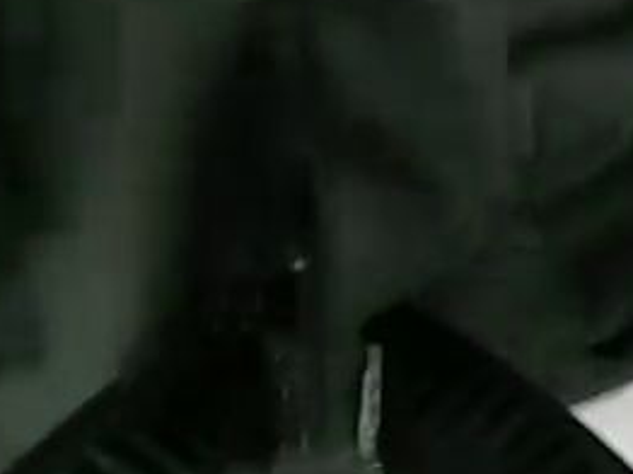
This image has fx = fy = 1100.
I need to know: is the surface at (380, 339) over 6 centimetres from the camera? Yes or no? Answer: Yes.
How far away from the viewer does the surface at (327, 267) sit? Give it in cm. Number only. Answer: 13.1
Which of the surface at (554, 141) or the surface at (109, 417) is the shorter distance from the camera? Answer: surface at (109, 417)
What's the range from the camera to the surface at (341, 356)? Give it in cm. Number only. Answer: 12.8
